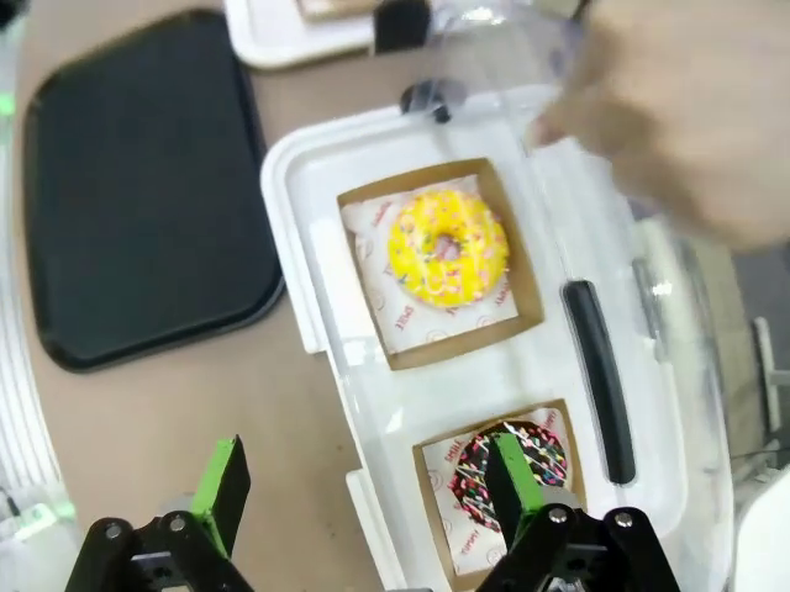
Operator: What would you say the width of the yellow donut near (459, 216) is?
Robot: Looks like 92 millimetres.
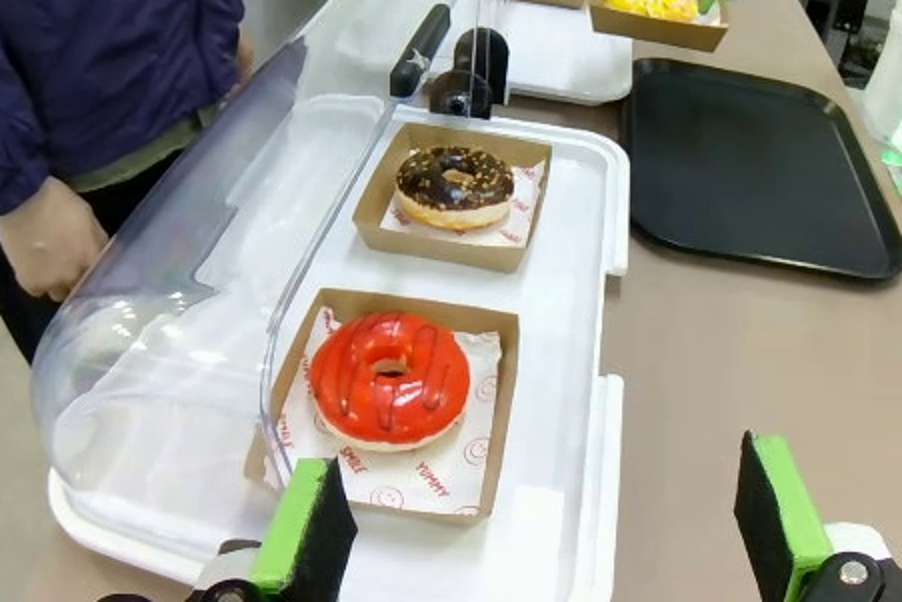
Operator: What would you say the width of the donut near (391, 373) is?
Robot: Looks like 92 millimetres.
